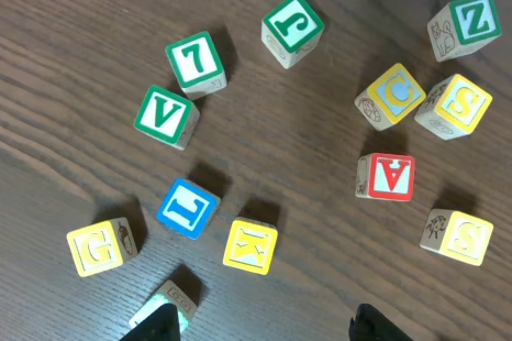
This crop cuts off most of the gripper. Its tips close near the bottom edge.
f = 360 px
### Q: lateral offset of the blue block seen at [188, 207] from the end effector's fingertips. Answer in a sentence.
The horizontal offset in the image from the tool tip to the blue block seen at [188, 207] is 1.8 in to the left.

### If we only count the gripper's forward direction, how far is the blue block seen at [188, 207] from the fingertips? Answer in a sentence.
The forward distance from the fingertips along the approach axis to the blue block seen at [188, 207] is 5.1 in.

### In the approach direction, what's the distance between the fingertips and the yellow block seen at [252, 241]? Answer in a sentence.
To be level with the yellow block seen at [252, 241], the gripper must still advance 4.8 in.

